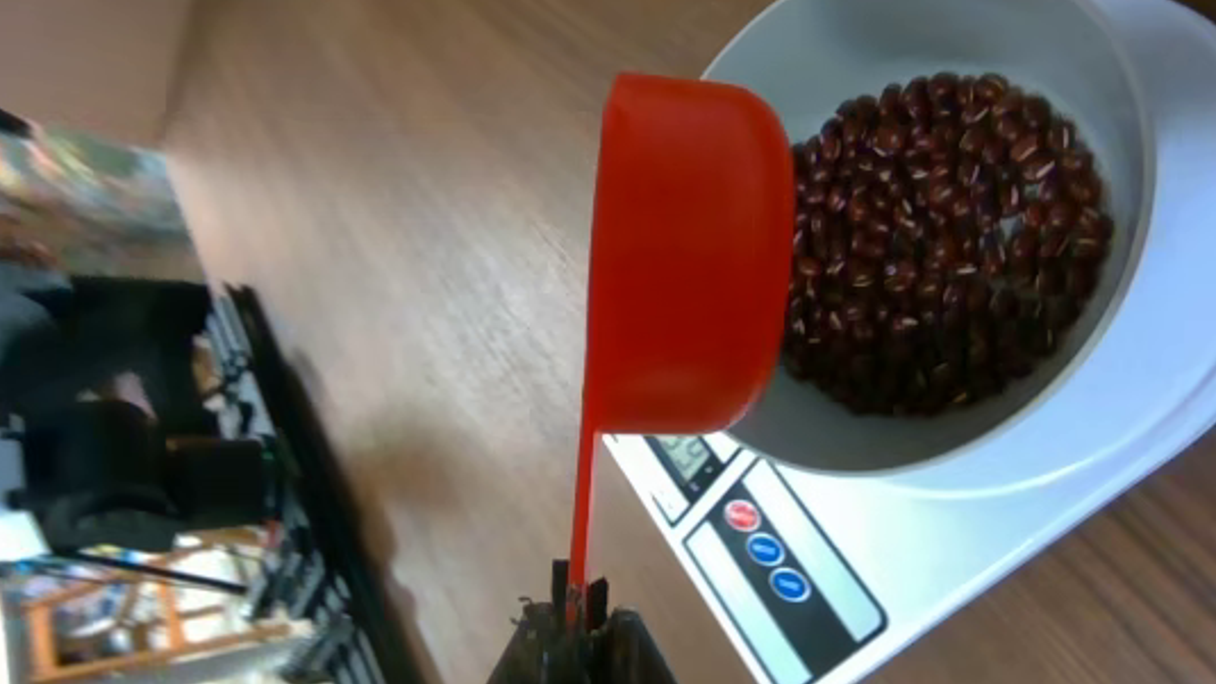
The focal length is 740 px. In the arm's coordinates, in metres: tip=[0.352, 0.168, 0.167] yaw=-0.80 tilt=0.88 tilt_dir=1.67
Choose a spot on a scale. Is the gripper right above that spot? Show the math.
Scale: pixel (833, 560)
Where the gripper would land: (973, 530)
Error right in the picture ≈ -0.044 m
Error up in the picture ≈ -0.013 m
Picture right, in the arm's axes = (cos(yaw), sin(yaw)) = (cos(-0.80), sin(-0.80)) = (0.697, -0.717)
Picture up, in the arm's axes = (-sin(yaw), cos(yaw)) = (0.717, 0.697)
Move = error right × picture right + error up × picture up = -0.044 × (0.697, -0.717) + (-0.013) × (0.717, 0.697) = (-0.040, 0.022) m
Target = tip + move = (0.352, 0.168) + (-0.040, 0.022) = (0.312, 0.190) m
Length of the move = √((-0.040)² + 0.022²) = 0.046 m
Lined up (within 0.02 m)? 0.046 ≥ 0.02, so no
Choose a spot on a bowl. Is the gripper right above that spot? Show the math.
Bowl: pixel (871, 26)
Where the gripper would land: (973, 530)
Error right in the picture ≈ -0.007 m
Error up in the picture ≈ 0.131 m
Picture right, in the arm's axes = (cos(yaw), sin(yaw)) = (cos(-0.80), sin(-0.80)) = (0.697, -0.717)
Picture up, in the arm's axes = (-sin(yaw), cos(yaw)) = (0.717, 0.697)
Move = error right × picture right + error up × picture up = -0.007 × (0.697, -0.717) + 0.131 × (0.717, 0.697) = (0.089, 0.096) m
Target = tip + move = (0.352, 0.168) + (0.089, 0.096) = (0.441, 0.264) m
Length of the move = √(0.089² + 0.096²) = 0.131 m
Lined up (within 0.02 m)? 0.131 ≥ 0.02, so no
